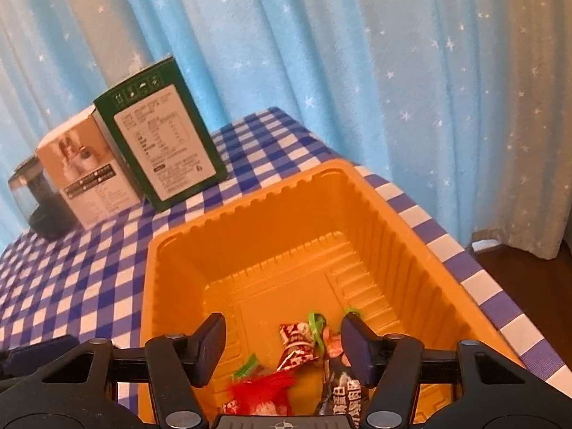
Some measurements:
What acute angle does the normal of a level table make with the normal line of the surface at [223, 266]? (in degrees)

75

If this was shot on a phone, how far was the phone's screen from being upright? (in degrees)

35

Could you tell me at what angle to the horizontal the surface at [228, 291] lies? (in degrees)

1

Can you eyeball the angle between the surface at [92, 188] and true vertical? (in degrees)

3

